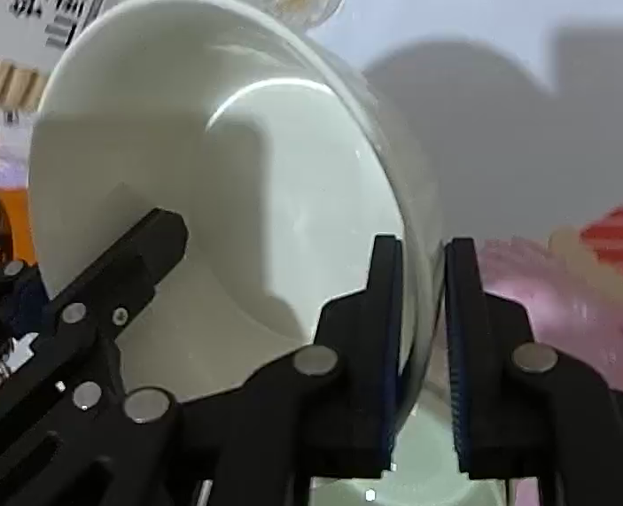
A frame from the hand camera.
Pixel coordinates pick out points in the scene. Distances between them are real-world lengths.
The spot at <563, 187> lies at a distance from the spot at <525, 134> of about 3.0 centimeters.
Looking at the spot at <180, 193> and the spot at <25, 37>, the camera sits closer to the spot at <180, 193>.
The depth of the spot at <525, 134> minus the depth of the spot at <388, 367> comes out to 13.9 centimeters.
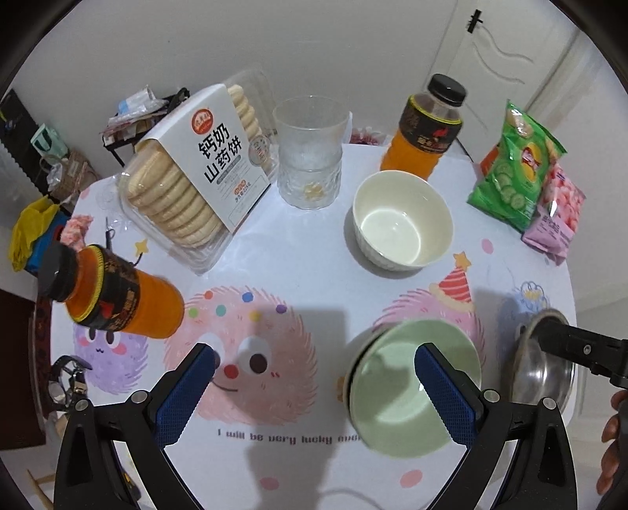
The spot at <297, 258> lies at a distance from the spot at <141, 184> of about 18.1 centimeters.
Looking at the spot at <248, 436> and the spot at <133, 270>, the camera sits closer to the spot at <133, 270>.
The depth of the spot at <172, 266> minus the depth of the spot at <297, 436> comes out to 4.6 centimeters.
